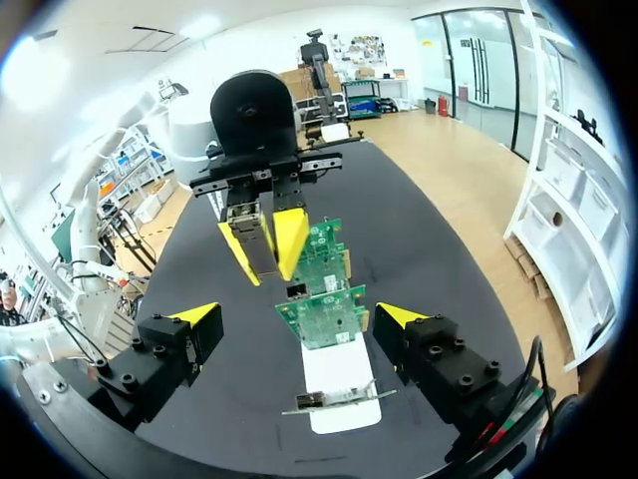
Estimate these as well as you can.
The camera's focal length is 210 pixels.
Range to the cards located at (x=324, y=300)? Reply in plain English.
From where the picture was taken, the cards located at (x=324, y=300) is about 0.145 m away.
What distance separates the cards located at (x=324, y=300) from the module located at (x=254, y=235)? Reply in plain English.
The Euclidean distance from the cards located at (x=324, y=300) to the module located at (x=254, y=235) measures 0.077 m.
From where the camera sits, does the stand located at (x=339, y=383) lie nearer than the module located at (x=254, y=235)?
No
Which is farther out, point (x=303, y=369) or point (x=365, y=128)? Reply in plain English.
Of point (x=303, y=369) and point (x=365, y=128), the one farther from the camera is point (x=365, y=128).
